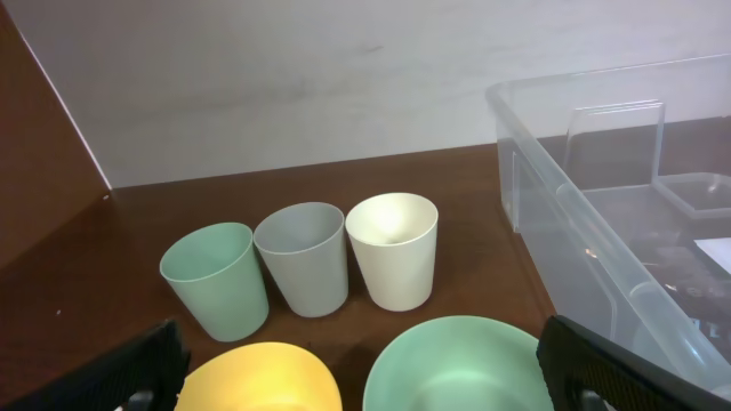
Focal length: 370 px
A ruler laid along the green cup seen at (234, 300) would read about 0.099m.
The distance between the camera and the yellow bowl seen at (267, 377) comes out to 0.260m.
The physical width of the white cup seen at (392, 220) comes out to 0.064m.
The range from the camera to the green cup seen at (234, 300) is 0.296m.
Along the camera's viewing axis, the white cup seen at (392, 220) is 0.347m out.
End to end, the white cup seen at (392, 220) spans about 0.102m.
